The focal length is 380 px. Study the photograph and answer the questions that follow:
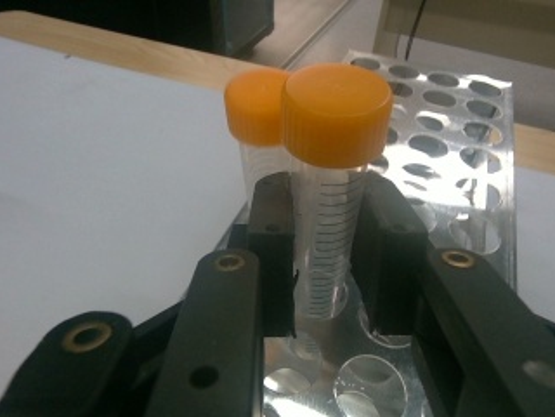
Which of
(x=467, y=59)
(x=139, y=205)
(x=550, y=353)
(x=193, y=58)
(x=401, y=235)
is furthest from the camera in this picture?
(x=467, y=59)

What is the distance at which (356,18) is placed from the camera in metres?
2.39

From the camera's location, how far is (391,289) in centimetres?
7.9

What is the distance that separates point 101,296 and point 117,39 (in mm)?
372

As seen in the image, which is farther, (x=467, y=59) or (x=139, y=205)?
(x=467, y=59)

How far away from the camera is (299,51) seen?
2006 millimetres

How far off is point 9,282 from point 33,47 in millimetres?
293

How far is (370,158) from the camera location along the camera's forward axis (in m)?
0.06

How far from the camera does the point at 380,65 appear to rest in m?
0.23

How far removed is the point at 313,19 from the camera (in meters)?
2.31

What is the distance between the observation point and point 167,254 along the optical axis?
221 mm

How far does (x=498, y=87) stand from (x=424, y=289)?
0.20 meters

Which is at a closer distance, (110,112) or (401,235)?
(401,235)

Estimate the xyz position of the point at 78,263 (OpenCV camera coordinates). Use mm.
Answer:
(-111, 31, 216)

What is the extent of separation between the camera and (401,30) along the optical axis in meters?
1.33

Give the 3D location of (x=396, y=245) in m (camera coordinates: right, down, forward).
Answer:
(0.024, 0.008, 0.075)

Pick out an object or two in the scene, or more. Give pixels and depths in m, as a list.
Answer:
- orange-capped tube (326, 183): 0.069 m

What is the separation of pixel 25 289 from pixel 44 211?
57 mm
